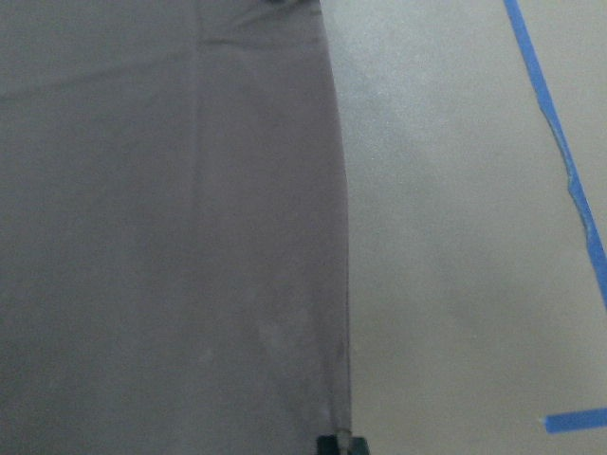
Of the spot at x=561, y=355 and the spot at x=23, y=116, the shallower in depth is the spot at x=561, y=355.
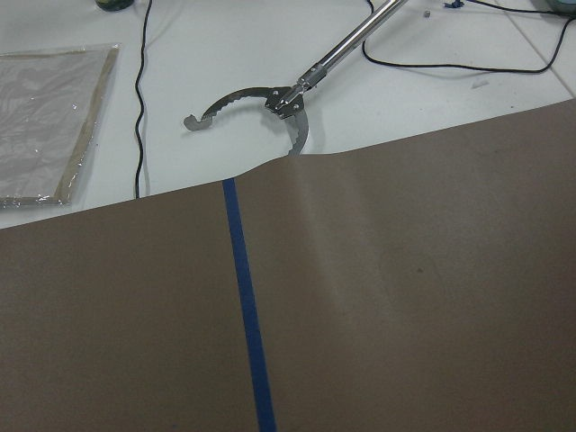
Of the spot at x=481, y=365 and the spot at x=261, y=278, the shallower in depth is the spot at x=481, y=365.
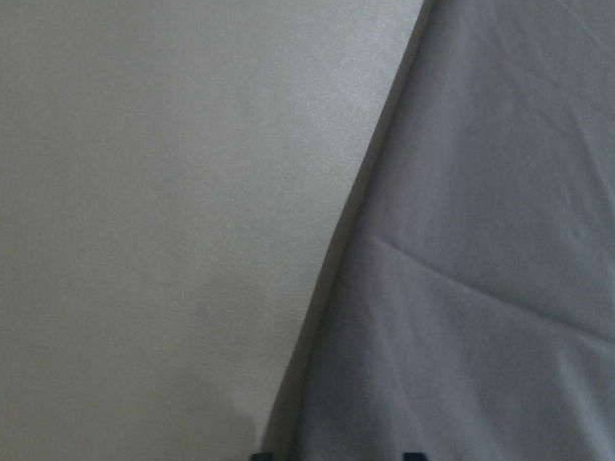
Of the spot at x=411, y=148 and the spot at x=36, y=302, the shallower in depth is the spot at x=36, y=302.
